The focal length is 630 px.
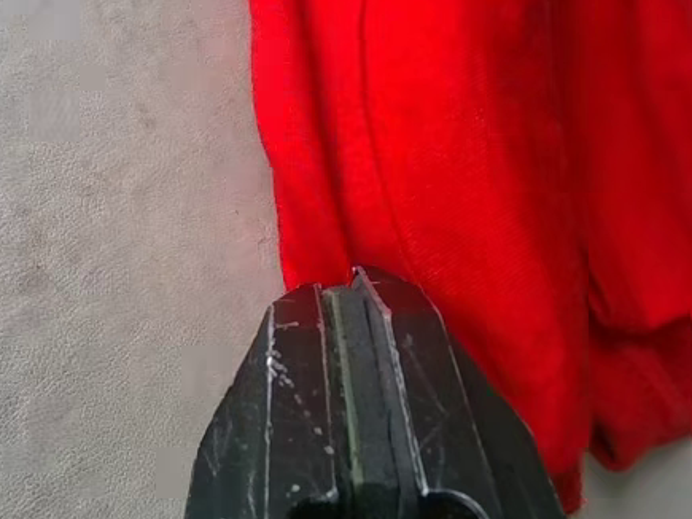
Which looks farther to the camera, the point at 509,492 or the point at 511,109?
the point at 511,109

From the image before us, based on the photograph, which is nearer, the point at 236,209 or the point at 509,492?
the point at 509,492

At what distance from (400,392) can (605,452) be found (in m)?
0.09

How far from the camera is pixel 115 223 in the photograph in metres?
0.10

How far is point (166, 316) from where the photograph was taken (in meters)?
0.10

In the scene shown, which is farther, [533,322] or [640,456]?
[640,456]

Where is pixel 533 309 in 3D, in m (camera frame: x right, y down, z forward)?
(0.029, 0.008, 0.102)

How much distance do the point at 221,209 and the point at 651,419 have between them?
0.331 ft

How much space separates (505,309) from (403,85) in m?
0.04

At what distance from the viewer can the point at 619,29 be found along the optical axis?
0.17 metres

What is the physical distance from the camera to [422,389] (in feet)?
0.22

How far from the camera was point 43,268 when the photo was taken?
0.10 metres

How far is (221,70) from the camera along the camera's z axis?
4.81 inches

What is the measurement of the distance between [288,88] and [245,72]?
0.02 meters

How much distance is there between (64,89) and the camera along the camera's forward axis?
0.11 meters

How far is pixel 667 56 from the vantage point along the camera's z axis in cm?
17.2

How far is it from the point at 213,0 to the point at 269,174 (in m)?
0.04

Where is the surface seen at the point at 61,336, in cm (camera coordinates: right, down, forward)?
(-4.5, 1.2, 9.6)

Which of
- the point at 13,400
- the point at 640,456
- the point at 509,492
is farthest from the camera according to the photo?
the point at 640,456

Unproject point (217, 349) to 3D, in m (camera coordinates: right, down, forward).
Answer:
(-0.023, 0.016, 0.108)

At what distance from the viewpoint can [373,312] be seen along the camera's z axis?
0.08m

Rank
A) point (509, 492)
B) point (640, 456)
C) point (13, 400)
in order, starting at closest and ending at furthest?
point (509, 492)
point (13, 400)
point (640, 456)

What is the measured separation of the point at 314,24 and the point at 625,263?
0.284 ft
